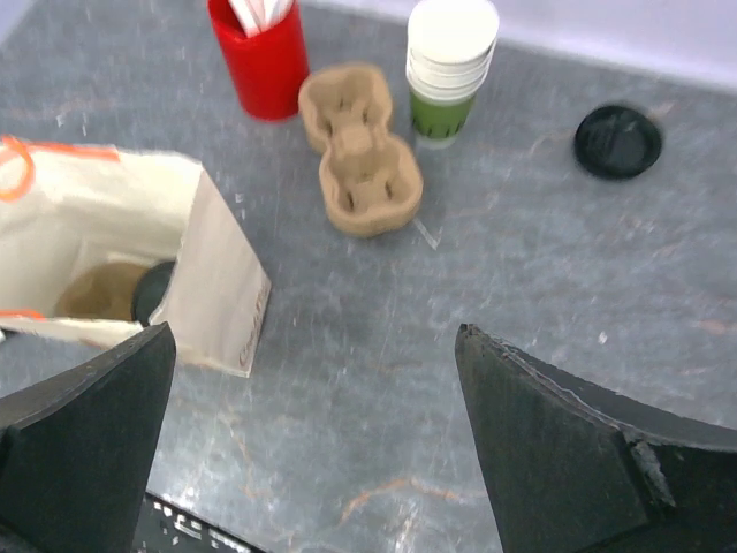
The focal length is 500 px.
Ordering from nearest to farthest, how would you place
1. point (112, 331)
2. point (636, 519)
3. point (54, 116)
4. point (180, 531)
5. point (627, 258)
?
1. point (636, 519)
2. point (112, 331)
3. point (180, 531)
4. point (627, 258)
5. point (54, 116)

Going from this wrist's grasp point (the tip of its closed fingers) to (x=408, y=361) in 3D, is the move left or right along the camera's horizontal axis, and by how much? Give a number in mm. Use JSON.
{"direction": "right", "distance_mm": 58}

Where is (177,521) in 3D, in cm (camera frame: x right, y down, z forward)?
(-19.4, 24.9, 48.5)

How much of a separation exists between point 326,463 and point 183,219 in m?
0.28

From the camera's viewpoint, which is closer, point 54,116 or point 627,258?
point 627,258

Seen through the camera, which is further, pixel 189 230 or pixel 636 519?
pixel 189 230

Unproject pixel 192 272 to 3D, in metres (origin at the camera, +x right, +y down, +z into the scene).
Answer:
(-0.121, -0.003, 0.333)

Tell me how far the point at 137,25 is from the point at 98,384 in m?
0.83

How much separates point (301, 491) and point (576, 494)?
0.46m

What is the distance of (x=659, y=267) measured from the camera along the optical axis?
583mm

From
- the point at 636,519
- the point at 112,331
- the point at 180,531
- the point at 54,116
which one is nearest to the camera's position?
the point at 636,519

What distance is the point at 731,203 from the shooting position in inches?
24.11

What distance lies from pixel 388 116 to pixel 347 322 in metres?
0.24

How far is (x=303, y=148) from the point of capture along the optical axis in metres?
0.65

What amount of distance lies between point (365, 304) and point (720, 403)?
368mm

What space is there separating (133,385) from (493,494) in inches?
3.53

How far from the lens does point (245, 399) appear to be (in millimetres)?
531

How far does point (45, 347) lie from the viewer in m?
0.55

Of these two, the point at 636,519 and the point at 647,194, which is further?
the point at 647,194

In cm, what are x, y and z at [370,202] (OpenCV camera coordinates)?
(0.1, -8.6, 58.3)

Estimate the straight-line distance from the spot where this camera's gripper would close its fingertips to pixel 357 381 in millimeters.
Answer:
401

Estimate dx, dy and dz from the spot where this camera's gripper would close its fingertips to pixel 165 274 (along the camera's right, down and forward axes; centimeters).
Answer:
(-16.5, -1.9, 28.0)

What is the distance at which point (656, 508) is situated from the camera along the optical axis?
65 millimetres

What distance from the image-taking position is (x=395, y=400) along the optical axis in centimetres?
53.0

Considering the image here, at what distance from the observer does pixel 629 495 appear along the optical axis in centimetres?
7.1

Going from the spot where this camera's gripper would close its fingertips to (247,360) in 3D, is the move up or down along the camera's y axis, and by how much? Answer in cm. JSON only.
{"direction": "down", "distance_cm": 7.1}

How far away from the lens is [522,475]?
0.10 m
